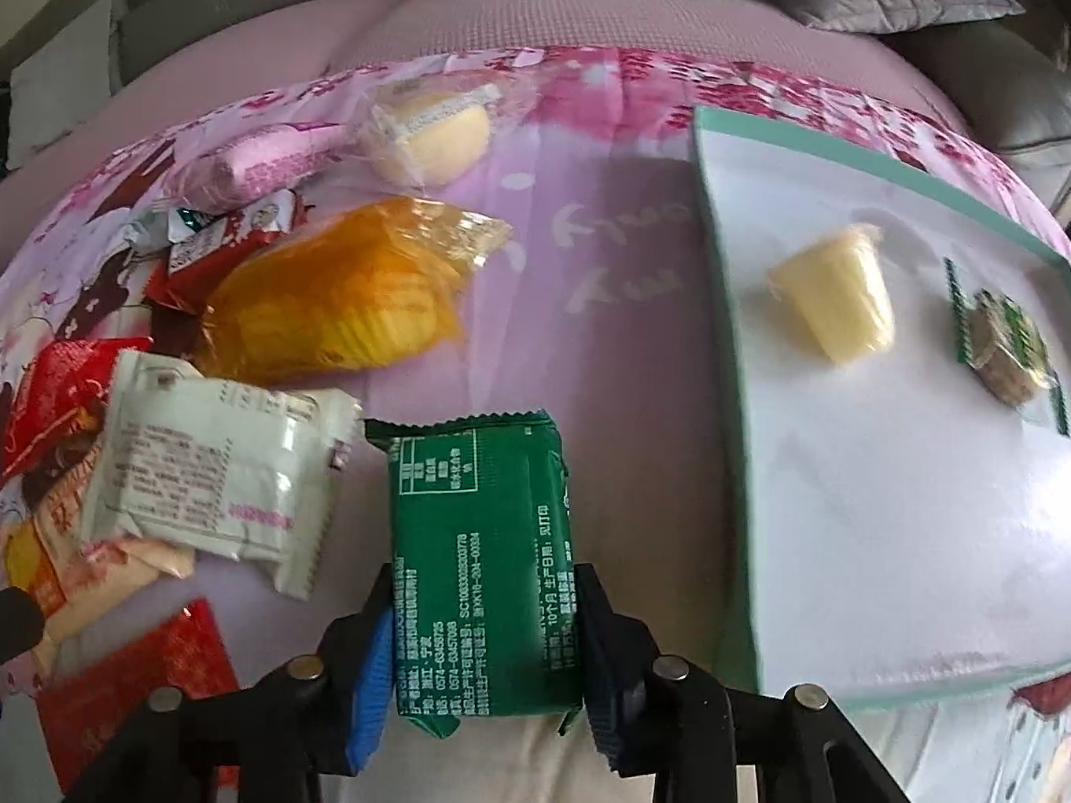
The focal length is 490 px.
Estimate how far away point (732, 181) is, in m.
0.177
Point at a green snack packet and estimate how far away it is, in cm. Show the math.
Location: (479, 491)
Edge pixels: (393, 580), (571, 559)
Apparent size = √((571 − 393)² + (580 − 559)²) = 179 px
Physical size ≈ 3.9 cm
Depth = focal length × physical size / apparent size = 490 × 3.9 / 179 = 10.7 cm
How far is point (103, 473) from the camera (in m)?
0.120
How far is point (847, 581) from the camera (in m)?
0.106
